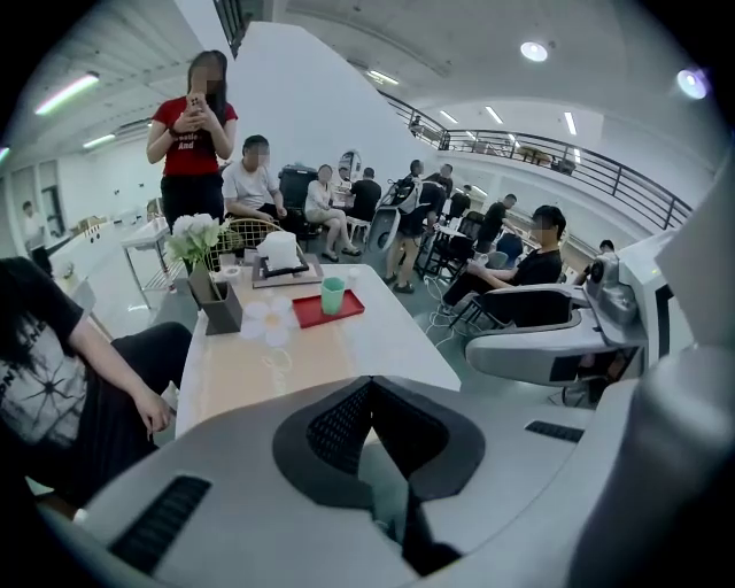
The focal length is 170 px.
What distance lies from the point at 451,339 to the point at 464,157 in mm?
5345

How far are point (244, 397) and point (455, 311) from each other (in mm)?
1998

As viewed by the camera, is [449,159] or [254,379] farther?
[449,159]

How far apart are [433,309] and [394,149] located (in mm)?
3366

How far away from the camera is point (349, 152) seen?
262.1cm

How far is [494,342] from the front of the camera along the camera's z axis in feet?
0.302

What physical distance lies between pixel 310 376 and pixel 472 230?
3.031m

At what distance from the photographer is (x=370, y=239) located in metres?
1.634

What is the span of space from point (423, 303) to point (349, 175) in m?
2.750

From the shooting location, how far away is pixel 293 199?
7.054ft

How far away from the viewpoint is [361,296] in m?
0.582

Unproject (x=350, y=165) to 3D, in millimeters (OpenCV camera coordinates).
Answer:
(-330, -2366, 2802)

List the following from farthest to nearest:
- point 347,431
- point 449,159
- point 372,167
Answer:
point 449,159 > point 372,167 > point 347,431

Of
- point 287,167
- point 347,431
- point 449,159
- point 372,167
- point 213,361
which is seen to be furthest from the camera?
point 449,159

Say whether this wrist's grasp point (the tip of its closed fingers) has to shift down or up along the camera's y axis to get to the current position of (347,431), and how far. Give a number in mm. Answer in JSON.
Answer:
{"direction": "down", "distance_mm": 20}

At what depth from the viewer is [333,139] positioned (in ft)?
7.673

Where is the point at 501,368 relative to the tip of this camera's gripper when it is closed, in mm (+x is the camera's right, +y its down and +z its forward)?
(76, -6, -21)

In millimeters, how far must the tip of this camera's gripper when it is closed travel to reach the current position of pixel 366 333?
352

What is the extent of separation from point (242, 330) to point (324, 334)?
206mm

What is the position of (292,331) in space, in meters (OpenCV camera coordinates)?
(-0.190, 0.097, 0.405)

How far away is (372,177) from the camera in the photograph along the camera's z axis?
247.3cm

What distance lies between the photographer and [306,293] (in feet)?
1.742

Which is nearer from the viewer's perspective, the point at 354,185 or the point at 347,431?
the point at 347,431

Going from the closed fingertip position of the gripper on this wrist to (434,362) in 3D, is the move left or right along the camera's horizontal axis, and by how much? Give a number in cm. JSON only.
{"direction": "right", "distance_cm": 16.5}

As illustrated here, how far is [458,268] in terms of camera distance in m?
2.466

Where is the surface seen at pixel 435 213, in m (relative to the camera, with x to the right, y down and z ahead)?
(0.637, -0.755, 1.497)
